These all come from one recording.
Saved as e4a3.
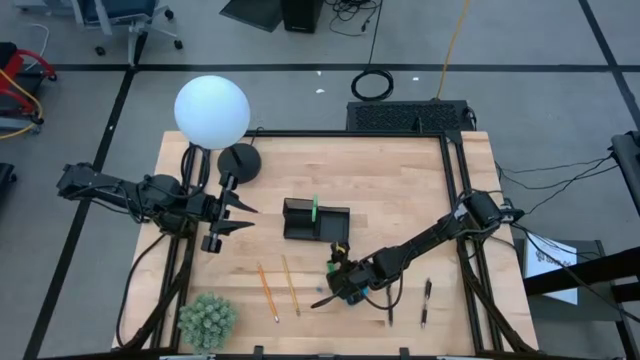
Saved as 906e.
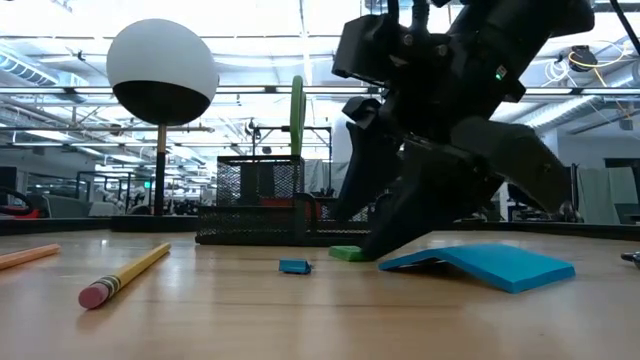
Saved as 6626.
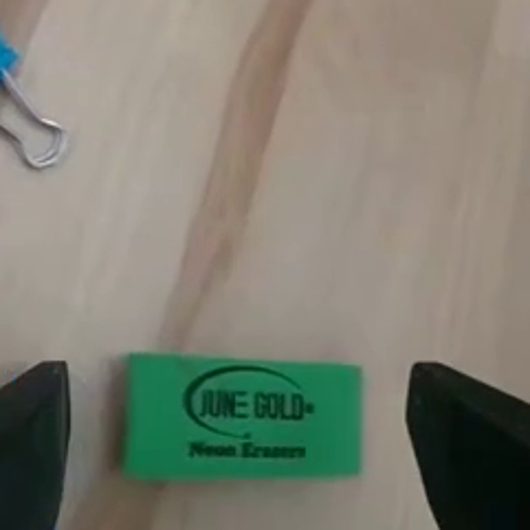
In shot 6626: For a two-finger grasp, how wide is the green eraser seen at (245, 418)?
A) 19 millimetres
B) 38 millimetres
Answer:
A
